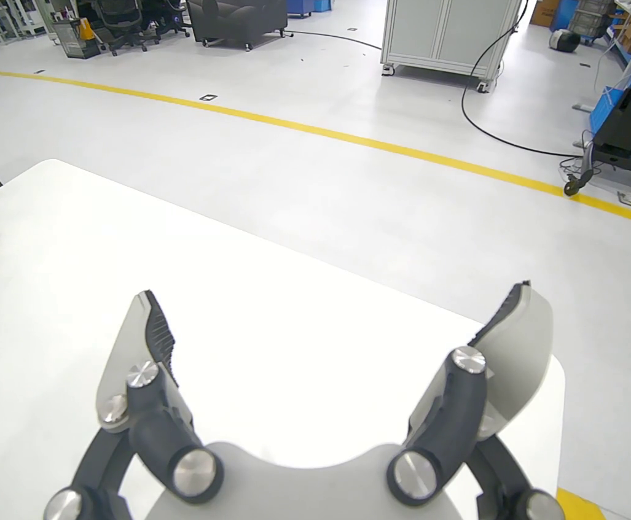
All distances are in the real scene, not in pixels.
(1) The spot at pixel (102, 149) to the spot at pixel (76, 140), how far? Tell me briefly.
Solution: roughly 0.27 meters
(2) Can you tell how far the spot at pixel (76, 140) is from the camera? Tell me briefly.
Solution: About 1.85 meters from the camera.
(3) Along the viewing direction, how far away is the spot at pixel (580, 191)? Tell me briefly.
Solution: Approximately 1.50 meters.
(4) I want to know how far the spot at pixel (509, 54) is from the camera. Tell me briefly.
Solution: 3.11 meters, roughly.
